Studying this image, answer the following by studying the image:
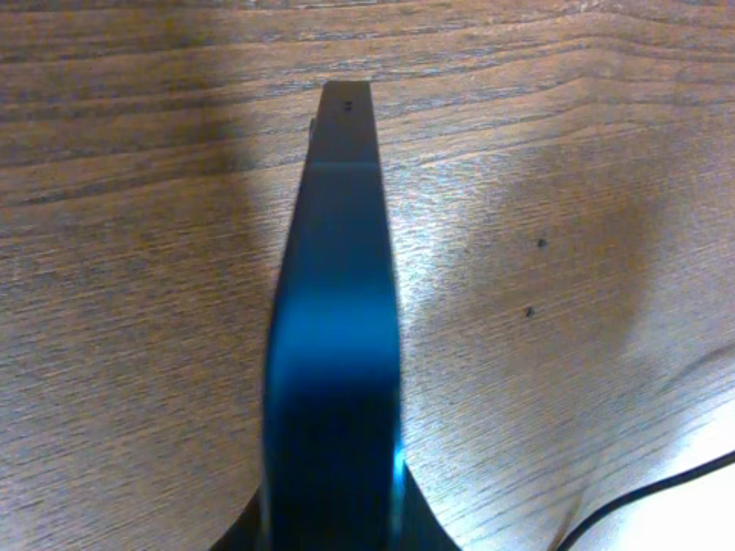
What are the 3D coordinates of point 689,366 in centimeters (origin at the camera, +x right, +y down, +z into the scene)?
(15.3, 4.3, 24.0)

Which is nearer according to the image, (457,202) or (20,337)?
(20,337)

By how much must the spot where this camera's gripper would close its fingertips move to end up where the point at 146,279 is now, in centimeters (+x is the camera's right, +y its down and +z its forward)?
(-4.4, -3.3, 1.2)

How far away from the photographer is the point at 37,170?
0.297 feet

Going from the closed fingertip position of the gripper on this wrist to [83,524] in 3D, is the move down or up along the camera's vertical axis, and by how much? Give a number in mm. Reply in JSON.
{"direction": "down", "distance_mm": 27}

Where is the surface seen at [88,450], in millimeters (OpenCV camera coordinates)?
(-65, 41, 113)

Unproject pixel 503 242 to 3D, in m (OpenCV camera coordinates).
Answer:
(0.041, -0.010, 0.154)

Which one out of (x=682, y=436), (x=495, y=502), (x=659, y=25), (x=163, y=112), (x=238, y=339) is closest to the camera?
(x=163, y=112)

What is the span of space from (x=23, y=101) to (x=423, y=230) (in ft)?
0.309

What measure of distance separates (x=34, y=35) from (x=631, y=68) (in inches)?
6.20

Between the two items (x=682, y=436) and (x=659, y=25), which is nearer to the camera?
(x=659, y=25)

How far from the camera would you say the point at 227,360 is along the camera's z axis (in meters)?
0.123

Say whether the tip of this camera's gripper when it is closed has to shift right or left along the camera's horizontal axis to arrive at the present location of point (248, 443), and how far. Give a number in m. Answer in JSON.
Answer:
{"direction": "left", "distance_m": 0.028}

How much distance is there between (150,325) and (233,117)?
5.0 centimetres

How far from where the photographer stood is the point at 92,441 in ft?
0.371

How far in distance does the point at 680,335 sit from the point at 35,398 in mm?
243

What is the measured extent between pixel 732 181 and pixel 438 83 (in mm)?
150

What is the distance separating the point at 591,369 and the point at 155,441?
0.163 m

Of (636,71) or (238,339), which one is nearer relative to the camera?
(238,339)

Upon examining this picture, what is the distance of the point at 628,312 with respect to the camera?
19.9 cm

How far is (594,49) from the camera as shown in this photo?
0.145 meters

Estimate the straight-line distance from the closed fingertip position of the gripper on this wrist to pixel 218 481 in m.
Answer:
0.058

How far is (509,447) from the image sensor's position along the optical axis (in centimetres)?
19.2

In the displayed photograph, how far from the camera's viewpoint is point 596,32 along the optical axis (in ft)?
0.469

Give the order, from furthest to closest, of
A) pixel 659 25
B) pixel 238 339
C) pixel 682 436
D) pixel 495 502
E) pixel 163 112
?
pixel 682 436 → pixel 495 502 → pixel 659 25 → pixel 238 339 → pixel 163 112

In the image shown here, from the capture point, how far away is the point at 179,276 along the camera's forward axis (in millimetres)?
110

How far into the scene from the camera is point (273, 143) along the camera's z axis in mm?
110
